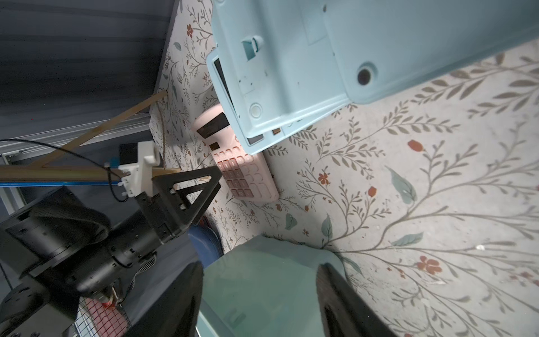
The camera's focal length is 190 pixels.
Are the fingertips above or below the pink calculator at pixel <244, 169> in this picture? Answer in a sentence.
The fingertips appear below the pink calculator at pixel <244, 169> in the picture.
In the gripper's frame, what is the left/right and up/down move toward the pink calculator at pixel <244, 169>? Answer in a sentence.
To center the pink calculator at pixel <244, 169> on the tool axis, the gripper moves 2.7 cm to the left and 3.9 cm down.
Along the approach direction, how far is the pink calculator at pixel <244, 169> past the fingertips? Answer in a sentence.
The approach-axis offset between the TCP and the pink calculator at pixel <244, 169> is 17.9 cm.
